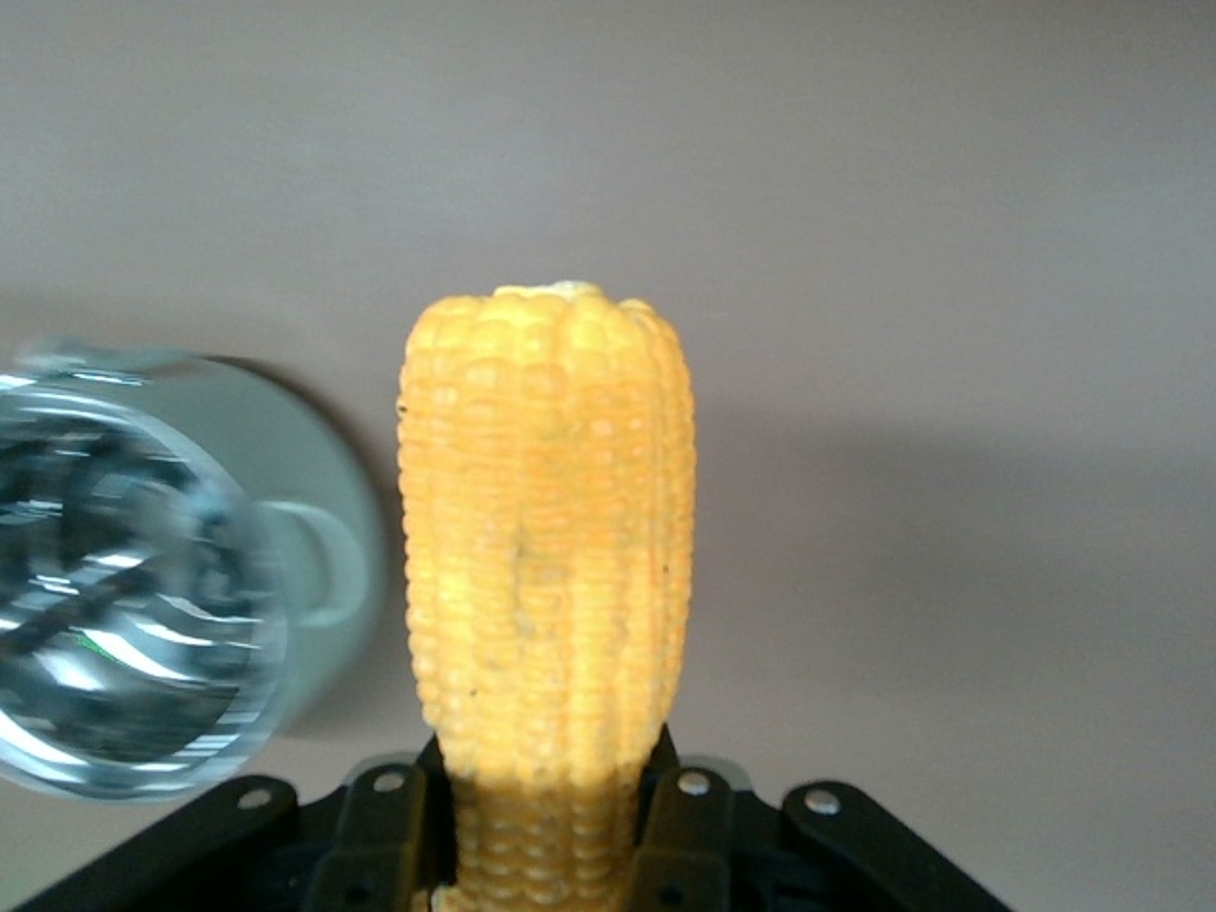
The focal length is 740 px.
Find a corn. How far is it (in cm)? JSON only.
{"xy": [546, 456], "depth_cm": 10.9}
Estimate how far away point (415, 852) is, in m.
0.097
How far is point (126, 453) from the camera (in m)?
0.429
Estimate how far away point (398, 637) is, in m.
0.517
